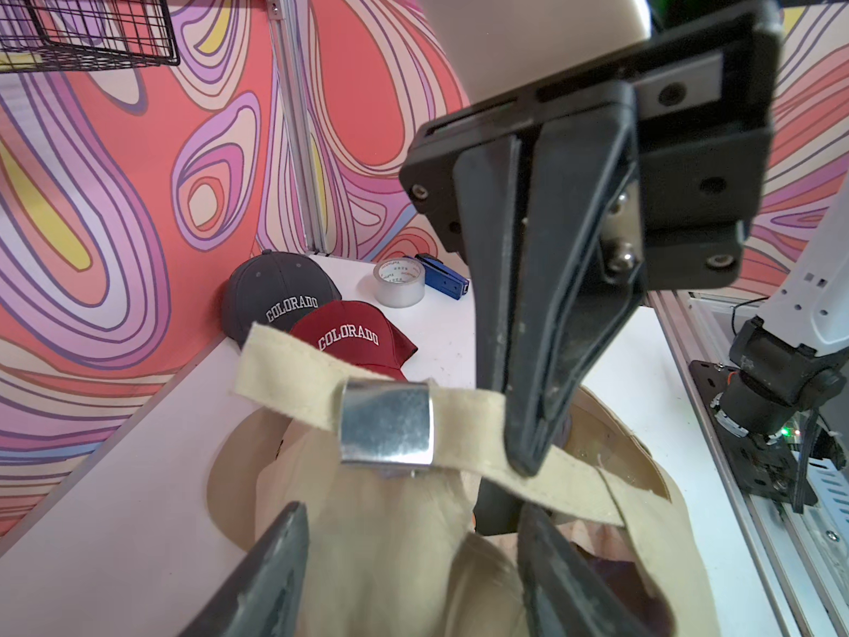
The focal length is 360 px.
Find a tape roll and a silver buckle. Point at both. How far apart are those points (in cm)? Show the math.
Tape roll: pixel (401, 272), depth ≈ 69.4 cm
Silver buckle: pixel (387, 423), depth ≈ 8.5 cm
Offset in the image plane ≈ 10.5 cm
Depth offset = 69.4 − 8.5 = 60.9 cm
Distance = √(offset in the image plane² + depth offset²) = √(10.5² + 60.9²) = 61.8 cm
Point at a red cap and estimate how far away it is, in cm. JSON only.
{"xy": [347, 329], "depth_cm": 46.6}
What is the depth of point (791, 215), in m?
0.593
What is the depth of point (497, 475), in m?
0.083
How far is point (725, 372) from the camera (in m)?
0.525
